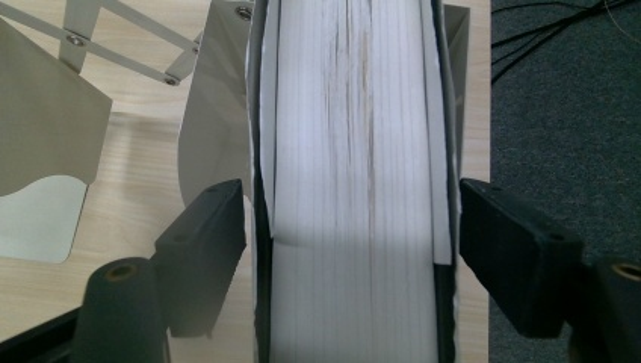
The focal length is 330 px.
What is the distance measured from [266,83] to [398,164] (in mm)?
44

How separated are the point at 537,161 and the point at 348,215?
1.078m

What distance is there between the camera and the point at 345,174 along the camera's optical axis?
0.090m

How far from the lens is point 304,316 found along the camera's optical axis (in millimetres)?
85

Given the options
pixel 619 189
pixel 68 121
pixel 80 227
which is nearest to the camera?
pixel 68 121

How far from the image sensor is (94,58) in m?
0.312

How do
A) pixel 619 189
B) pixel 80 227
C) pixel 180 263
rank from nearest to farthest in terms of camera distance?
pixel 180 263, pixel 80 227, pixel 619 189

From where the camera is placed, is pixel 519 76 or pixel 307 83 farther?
pixel 519 76

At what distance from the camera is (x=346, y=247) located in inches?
3.43

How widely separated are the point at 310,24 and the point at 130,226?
254mm

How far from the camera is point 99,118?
26.6cm

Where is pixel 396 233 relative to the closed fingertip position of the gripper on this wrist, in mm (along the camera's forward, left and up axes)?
(-25, -12, -5)

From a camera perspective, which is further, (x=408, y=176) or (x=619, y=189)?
(x=619, y=189)

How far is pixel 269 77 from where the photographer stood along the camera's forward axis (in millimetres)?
96

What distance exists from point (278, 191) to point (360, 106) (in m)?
0.033

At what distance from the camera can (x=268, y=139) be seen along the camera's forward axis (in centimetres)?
9.3

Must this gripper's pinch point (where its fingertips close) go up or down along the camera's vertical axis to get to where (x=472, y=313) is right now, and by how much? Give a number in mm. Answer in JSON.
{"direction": "down", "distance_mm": 97}

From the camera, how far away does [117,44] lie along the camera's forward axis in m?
0.313

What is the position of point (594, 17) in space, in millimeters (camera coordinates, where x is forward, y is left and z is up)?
(1042, -880, 526)

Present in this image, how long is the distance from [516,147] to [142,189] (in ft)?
3.315

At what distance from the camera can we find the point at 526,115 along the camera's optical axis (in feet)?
3.227

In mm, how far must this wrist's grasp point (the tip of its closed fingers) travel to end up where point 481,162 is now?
219

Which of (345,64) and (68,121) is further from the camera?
(68,121)

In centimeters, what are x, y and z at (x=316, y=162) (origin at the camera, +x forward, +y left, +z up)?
(9.1, 0.1, 0.5)

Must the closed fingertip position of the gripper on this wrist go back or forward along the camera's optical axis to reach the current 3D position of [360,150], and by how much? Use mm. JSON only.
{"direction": "back", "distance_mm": 21}

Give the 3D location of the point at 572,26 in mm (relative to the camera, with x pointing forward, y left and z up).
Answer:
(1038, -806, 496)

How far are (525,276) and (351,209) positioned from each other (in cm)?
4.2
